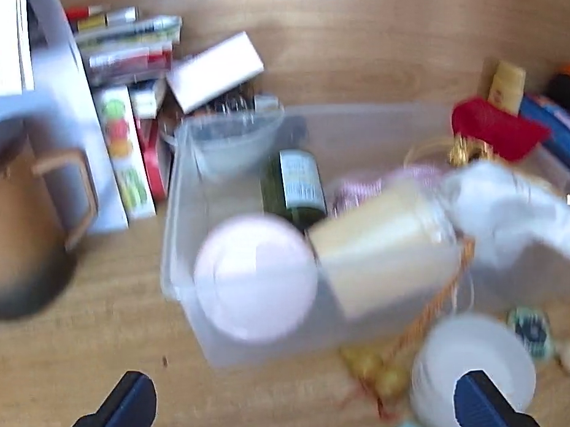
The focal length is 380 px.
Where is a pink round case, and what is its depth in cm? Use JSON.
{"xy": [254, 275], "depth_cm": 14.5}
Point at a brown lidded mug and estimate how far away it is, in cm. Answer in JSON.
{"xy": [0, 217], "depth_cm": 15.9}
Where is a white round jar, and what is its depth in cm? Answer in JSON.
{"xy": [466, 358], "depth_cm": 17.0}
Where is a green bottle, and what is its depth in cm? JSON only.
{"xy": [294, 187], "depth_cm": 23.2}
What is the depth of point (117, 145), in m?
0.235
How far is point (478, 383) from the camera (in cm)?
9.6
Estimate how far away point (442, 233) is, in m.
0.171
